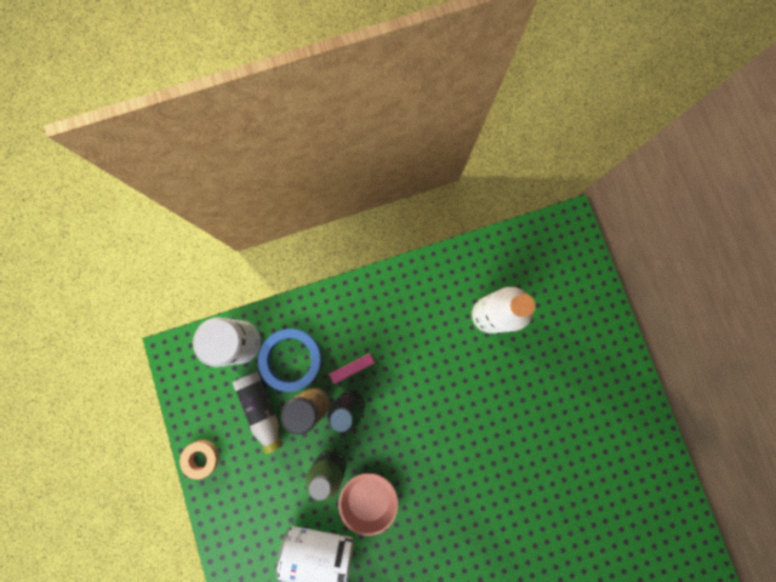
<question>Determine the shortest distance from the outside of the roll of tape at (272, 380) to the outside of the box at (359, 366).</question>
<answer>approximately 2.1 centimeters</answer>
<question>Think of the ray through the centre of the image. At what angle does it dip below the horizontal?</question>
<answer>approximately 83°</answer>
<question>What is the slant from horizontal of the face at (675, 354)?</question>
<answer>approximately 90°</answer>
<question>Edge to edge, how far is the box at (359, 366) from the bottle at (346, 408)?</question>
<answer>approximately 2.1 centimeters</answer>
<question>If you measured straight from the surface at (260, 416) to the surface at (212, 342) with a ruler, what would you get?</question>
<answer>approximately 14.8 centimeters</answer>
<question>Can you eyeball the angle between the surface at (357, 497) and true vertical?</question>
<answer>approximately 89°</answer>
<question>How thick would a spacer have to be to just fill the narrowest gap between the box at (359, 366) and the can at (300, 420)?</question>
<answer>approximately 2.5 centimeters</answer>
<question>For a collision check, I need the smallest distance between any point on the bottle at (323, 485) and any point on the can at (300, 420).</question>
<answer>approximately 5.4 centimeters</answer>
